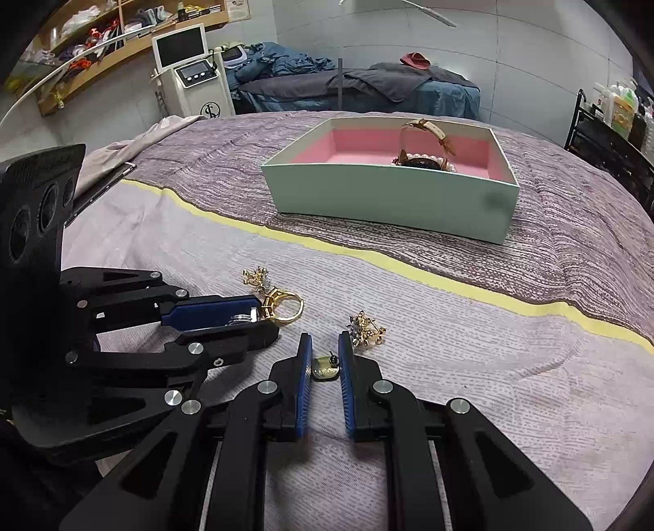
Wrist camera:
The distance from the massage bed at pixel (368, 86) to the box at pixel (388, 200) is 81.1 cm.
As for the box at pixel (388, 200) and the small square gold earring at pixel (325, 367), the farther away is the box.
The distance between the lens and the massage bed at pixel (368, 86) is 69.0 cm.
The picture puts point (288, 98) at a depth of 109.4 cm.
